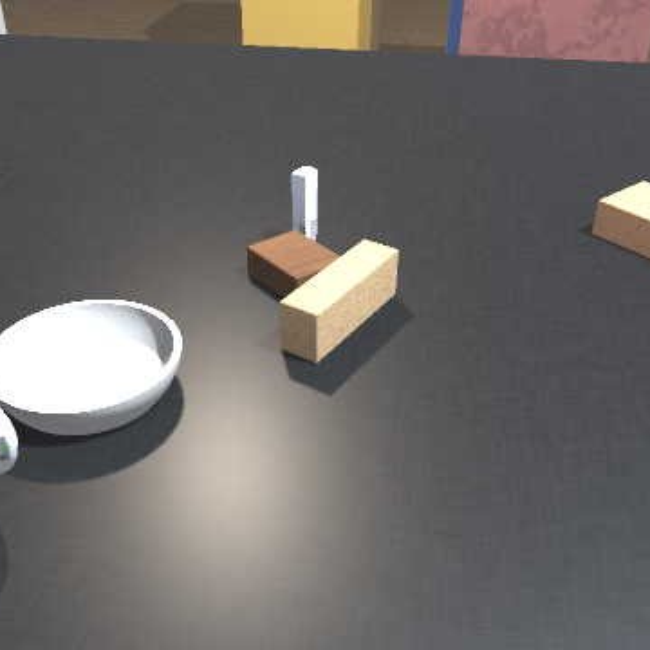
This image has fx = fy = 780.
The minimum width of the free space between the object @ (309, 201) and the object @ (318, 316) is 0.060 m.
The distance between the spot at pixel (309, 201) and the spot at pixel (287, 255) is 0.055 m.
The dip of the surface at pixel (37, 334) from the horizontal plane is 69 degrees.
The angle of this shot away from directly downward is 56 degrees.
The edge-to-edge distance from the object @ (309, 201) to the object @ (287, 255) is 0.012 m.
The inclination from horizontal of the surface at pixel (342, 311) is 90 degrees.
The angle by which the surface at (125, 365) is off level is 0 degrees.
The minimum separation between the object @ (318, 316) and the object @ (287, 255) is 0.007 m.
